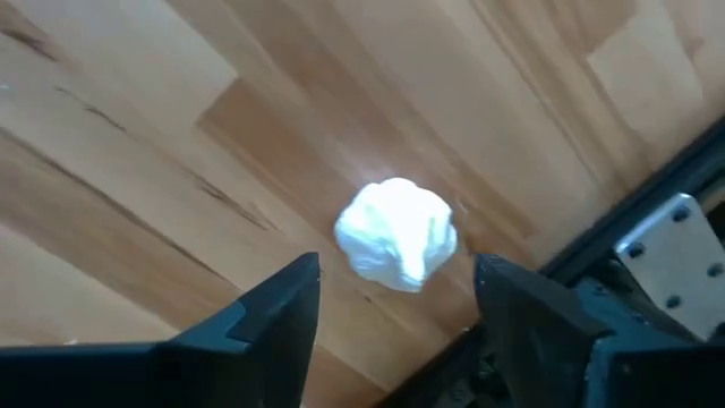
Question: How far away from the viewer does the white garlic bulb located at (397,234) sit, in m?
Answer: Around 0.161 m.

Question: Compare the depth of the point at (265,116) and the point at (317,279); which is closer to the camera?
Answer: The point at (317,279).

Question: Please determine how far apart the white garlic bulb located at (397,234) and the point at (265,116) are. Answer in m.
Answer: Around 0.083 m.

